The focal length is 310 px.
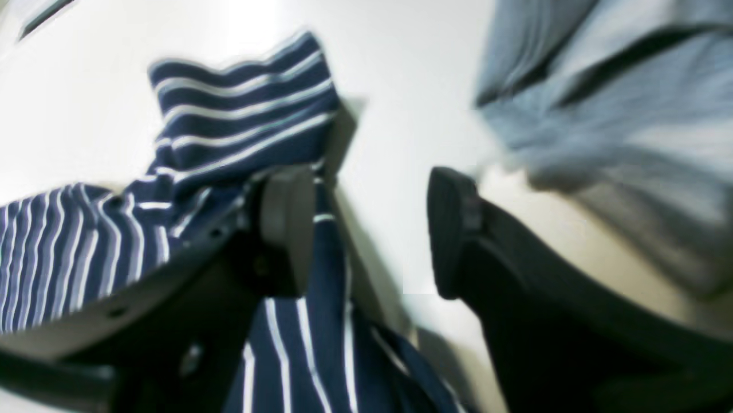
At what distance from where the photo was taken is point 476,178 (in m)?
0.171

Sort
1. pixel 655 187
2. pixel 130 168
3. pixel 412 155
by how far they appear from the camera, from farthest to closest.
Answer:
pixel 130 168
pixel 412 155
pixel 655 187

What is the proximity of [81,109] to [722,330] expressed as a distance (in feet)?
1.567

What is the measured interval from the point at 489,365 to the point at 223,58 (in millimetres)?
283

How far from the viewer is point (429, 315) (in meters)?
0.160

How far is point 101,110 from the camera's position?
0.289m

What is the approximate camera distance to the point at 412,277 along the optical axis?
0.550ft

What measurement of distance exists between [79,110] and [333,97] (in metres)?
0.279

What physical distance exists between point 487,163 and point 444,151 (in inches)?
0.95

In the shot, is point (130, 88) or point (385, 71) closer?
point (385, 71)

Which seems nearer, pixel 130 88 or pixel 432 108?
pixel 432 108

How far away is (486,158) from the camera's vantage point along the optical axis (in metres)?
0.172

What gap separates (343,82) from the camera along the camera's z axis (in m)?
0.213

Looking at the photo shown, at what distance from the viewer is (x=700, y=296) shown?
12.9cm

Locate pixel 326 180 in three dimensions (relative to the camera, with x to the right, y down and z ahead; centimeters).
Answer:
(-2.5, -1.6, 19.5)

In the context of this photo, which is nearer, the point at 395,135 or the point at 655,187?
the point at 655,187

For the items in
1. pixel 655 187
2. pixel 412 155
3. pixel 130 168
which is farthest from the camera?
pixel 130 168

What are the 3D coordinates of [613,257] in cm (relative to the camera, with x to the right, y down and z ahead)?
(11.3, 2.3, 14.3)

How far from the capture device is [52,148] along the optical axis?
29.7cm

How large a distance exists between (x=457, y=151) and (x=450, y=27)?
87 millimetres

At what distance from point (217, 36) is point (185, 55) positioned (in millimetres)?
35

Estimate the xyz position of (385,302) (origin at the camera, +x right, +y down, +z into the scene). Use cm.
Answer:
(0.9, 5.1, 16.9)

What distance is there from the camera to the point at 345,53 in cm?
21.8
